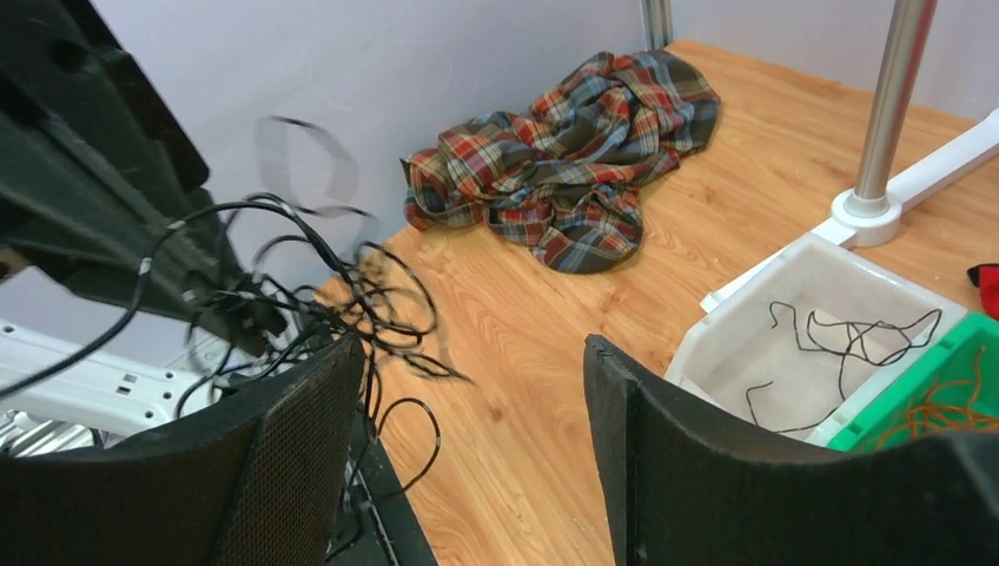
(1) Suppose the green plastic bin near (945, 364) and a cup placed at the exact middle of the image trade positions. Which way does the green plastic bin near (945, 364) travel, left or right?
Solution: left
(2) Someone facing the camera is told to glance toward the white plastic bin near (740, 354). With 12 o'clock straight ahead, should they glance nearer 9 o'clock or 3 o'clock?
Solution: 9 o'clock
